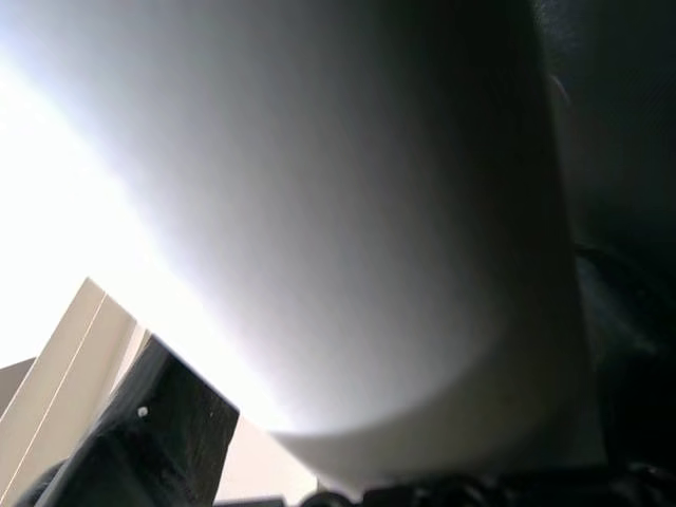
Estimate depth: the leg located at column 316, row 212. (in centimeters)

4.7 cm

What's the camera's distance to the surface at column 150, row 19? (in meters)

0.038 m

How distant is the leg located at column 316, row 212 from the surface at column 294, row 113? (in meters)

0.011 m

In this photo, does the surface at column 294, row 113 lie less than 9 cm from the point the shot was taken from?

Yep

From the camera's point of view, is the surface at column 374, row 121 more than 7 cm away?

Nope

